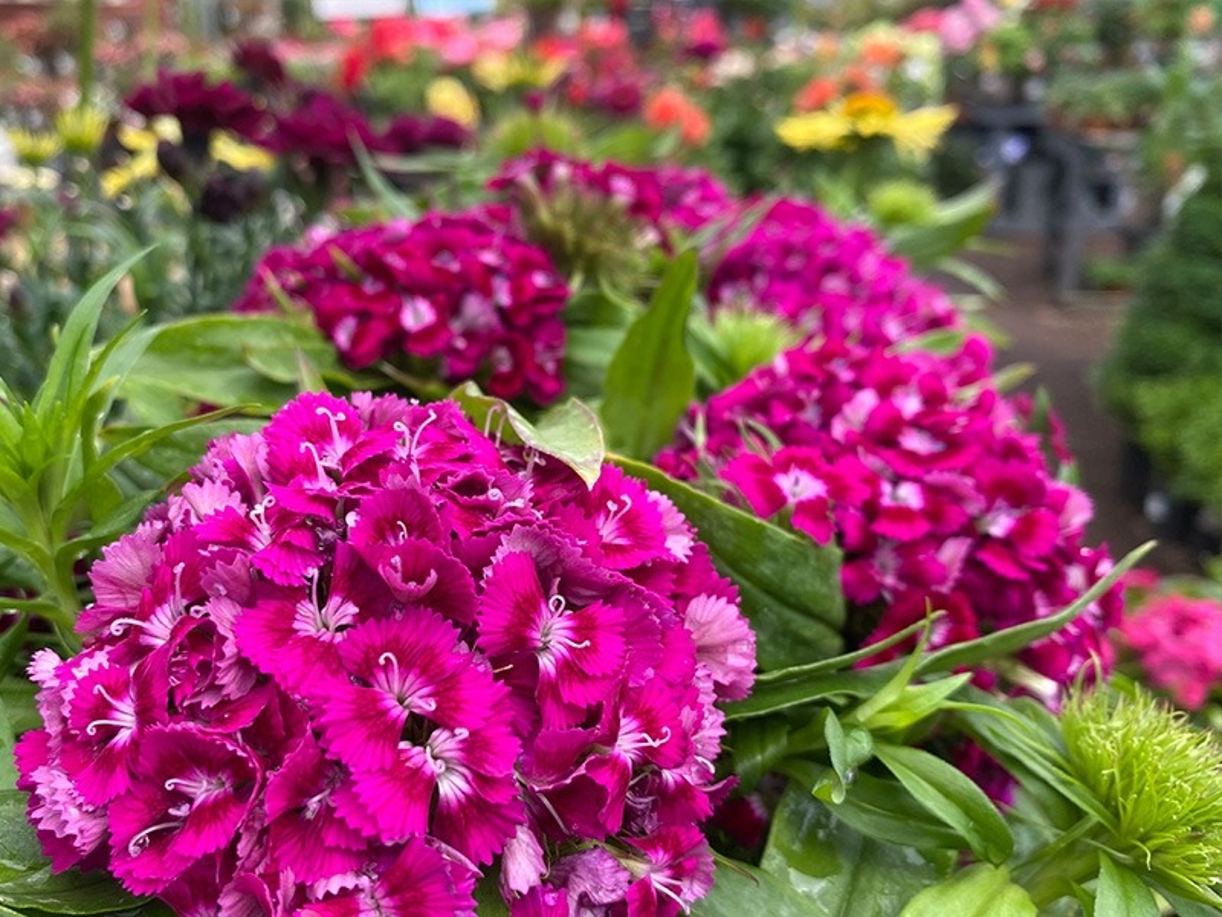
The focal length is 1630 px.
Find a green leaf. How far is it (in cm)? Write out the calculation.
Pixel: (1030, 627)
Endpoints: (917, 673), (1152, 547)
Span in the image = √((1152 - 917)² + (673 - 547)²) = 267 px
Actual span ≈ 4.8 cm
Distance from the camera = focal length × actual span / span in the image = 1630 × 4.8 / 267 = 29.3 cm
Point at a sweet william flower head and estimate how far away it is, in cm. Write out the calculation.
Pixel: (429, 301)
Endpoints: (258, 265), (564, 329)
Span in the image = √((564 - 258)² + (329 - 265)²) = 313 px
Actual span ≈ 7.1 cm
Distance from the camera = focal length × actual span / span in the image = 1630 × 7.1 / 313 = 37.0 cm
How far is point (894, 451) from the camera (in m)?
0.325
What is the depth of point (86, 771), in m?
0.240
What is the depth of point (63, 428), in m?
0.277
